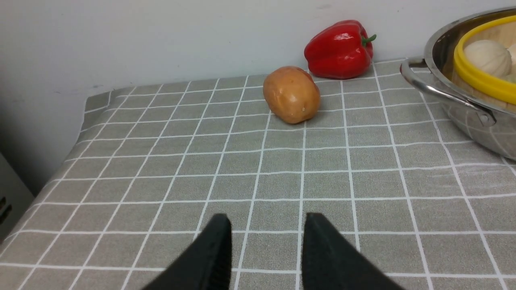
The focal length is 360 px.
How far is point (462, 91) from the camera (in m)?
0.313
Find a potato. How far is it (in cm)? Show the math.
Pixel: (291, 94)
Edge pixels: (269, 107), (314, 83)
Size in pixels = √((314 − 269)² + (107 − 83)²) = 51 px
True size ≈ 6.0 cm
Distance = focal length × true size / size in pixels = 360 × 6.0 / 51 = 42.4 cm
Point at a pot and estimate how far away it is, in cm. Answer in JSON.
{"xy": [463, 109], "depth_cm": 32.8}
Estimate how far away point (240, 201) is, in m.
0.351
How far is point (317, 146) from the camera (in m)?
0.401
